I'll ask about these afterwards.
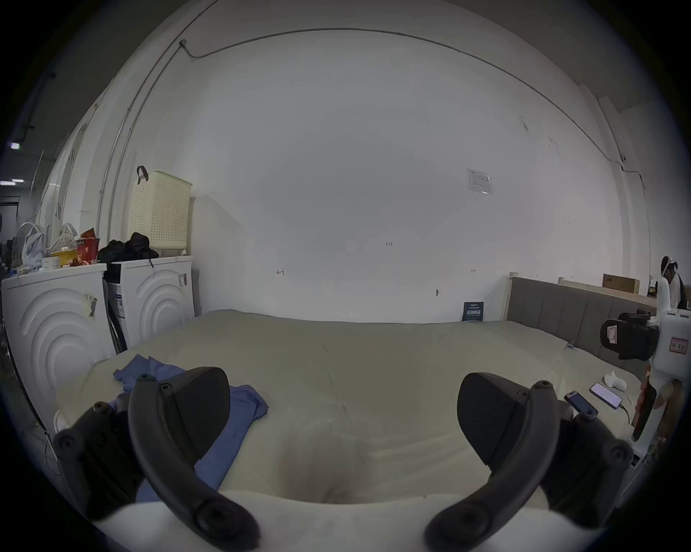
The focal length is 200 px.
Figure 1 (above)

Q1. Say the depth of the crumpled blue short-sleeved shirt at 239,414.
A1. That's 355 mm.

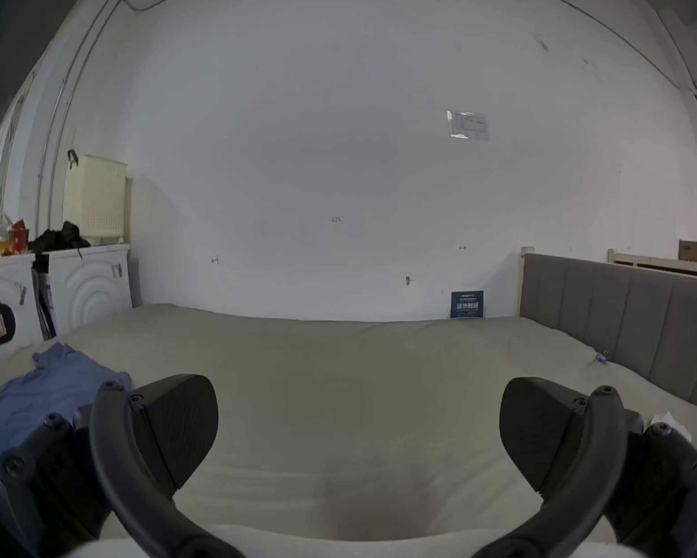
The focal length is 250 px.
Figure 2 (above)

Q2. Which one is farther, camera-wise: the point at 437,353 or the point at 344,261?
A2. The point at 344,261 is further.

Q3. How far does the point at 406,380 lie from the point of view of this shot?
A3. 645 mm.

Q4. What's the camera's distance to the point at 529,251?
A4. Looks like 1040 mm.

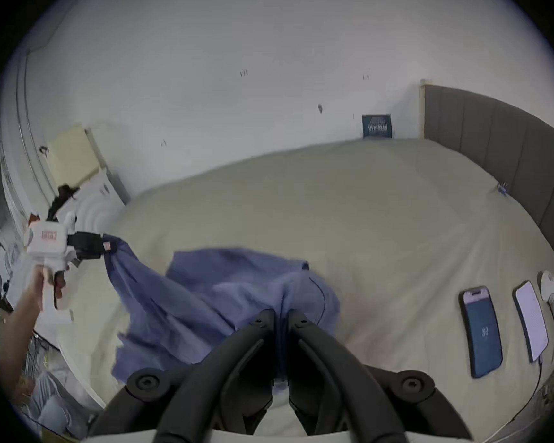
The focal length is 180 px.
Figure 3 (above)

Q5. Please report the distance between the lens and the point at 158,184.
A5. It's about 1181 mm away.

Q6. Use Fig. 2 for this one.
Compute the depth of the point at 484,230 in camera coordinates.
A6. Roughly 1118 mm.

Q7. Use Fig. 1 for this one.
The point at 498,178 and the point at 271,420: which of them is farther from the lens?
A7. Looks like the point at 498,178.

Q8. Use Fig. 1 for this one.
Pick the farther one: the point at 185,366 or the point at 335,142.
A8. That's the point at 335,142.

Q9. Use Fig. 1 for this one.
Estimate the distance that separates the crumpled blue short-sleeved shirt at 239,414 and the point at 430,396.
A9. About 501 mm, straight-line.

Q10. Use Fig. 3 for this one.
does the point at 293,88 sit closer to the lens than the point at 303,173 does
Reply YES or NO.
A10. NO.

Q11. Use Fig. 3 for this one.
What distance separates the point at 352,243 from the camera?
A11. Roughly 334 mm from the viewpoint.

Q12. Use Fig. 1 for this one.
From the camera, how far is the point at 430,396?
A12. I'd say 484 mm.

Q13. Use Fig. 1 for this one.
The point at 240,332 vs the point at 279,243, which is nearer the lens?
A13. The point at 240,332 is closest.

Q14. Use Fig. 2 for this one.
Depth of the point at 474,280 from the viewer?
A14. I'd say 1158 mm.

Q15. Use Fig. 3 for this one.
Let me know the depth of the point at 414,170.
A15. Its depth is about 468 mm.

